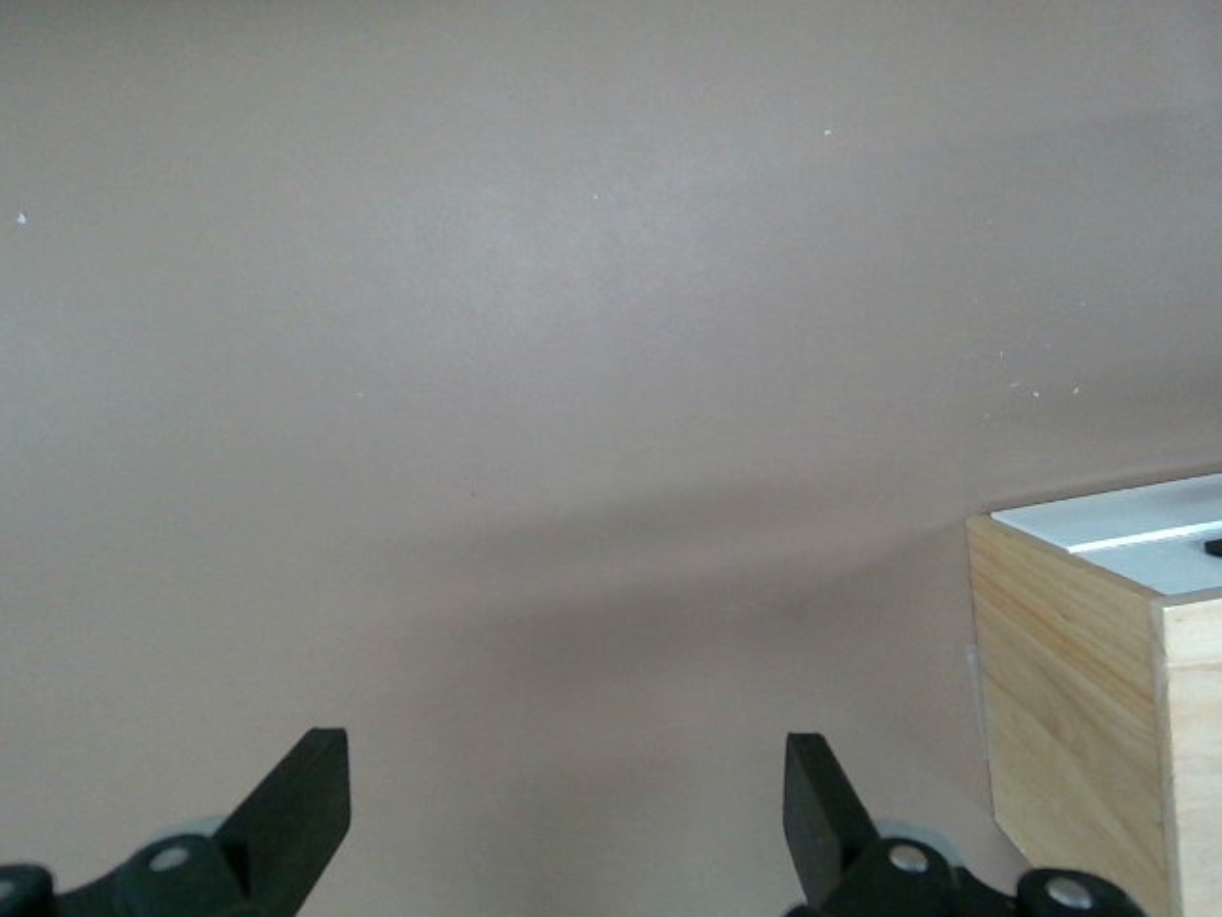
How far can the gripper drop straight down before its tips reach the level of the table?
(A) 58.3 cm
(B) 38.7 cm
B
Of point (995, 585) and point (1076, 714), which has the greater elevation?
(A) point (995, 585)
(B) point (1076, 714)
B
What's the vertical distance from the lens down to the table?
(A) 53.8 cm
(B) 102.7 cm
A
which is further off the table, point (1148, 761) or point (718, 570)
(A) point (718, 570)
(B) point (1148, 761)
B
